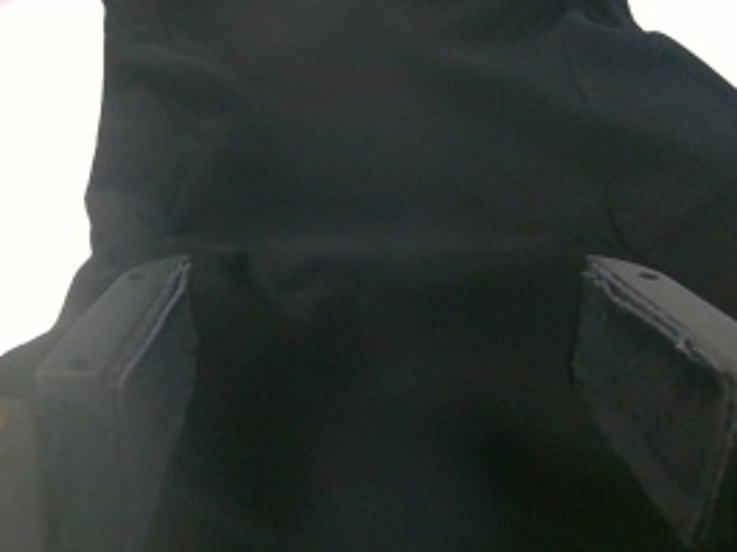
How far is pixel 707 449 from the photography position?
70 mm

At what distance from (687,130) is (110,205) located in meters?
0.165

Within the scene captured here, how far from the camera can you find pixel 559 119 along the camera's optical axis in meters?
0.179

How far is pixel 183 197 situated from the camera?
0.168 meters

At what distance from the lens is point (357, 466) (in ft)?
0.385

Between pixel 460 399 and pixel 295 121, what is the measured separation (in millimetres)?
99

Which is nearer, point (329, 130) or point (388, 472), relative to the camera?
point (388, 472)

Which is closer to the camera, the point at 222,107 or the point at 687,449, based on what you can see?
the point at 687,449

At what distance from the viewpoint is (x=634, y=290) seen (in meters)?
0.085

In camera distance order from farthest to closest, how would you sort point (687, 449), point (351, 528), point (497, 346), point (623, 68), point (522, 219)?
point (623, 68) > point (522, 219) > point (497, 346) > point (351, 528) > point (687, 449)

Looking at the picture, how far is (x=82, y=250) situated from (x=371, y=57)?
0.354ft

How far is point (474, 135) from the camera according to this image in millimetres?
178

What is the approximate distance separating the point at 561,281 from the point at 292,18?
0.426 feet

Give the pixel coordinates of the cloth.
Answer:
(368,102)

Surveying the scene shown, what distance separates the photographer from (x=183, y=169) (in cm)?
17.3

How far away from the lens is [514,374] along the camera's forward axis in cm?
13.0

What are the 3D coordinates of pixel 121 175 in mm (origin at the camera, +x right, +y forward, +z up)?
(-73, 175, 30)

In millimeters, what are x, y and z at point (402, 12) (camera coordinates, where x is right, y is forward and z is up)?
(11, 206, 90)
